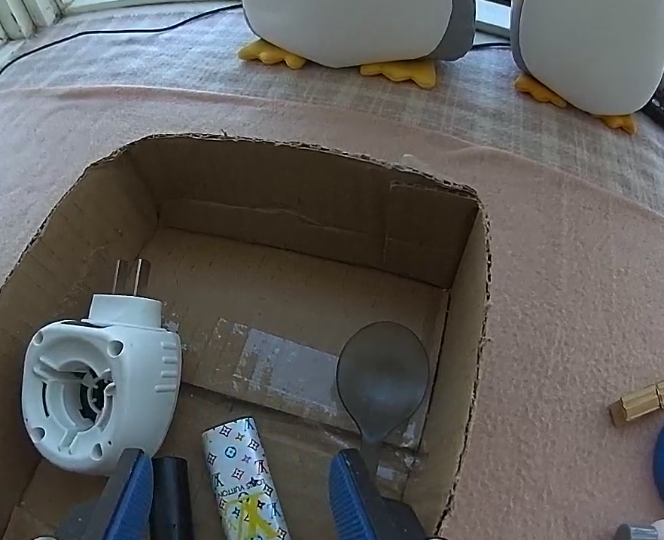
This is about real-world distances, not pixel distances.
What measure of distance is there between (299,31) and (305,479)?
29.3 centimetres

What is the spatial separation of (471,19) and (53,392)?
34.6 centimetres

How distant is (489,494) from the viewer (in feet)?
0.538

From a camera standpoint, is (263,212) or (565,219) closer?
(263,212)

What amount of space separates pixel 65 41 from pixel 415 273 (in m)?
0.461

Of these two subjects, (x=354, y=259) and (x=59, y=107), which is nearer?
(x=354, y=259)

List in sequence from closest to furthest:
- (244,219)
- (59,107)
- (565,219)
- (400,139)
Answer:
(244,219) < (565,219) < (400,139) < (59,107)

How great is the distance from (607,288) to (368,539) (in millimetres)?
207

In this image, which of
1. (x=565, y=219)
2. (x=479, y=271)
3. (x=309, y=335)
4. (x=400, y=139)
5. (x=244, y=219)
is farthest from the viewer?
(x=400, y=139)

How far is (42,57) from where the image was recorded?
398 millimetres

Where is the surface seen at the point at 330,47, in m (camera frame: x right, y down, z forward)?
(0.006, -0.162, 0.312)

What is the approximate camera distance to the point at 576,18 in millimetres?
254

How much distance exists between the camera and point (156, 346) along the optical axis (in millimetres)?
152

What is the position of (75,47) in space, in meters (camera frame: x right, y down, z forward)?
(-0.253, -0.250, 0.400)

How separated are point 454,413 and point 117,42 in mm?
449

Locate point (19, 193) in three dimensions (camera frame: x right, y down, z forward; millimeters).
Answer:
(-212, -61, 268)

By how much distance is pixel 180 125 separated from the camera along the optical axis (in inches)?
11.59

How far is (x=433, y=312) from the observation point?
203 millimetres

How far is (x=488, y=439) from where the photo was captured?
0.177m

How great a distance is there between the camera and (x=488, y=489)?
6.50 inches

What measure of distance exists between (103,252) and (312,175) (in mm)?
103

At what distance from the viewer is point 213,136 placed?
0.186 meters
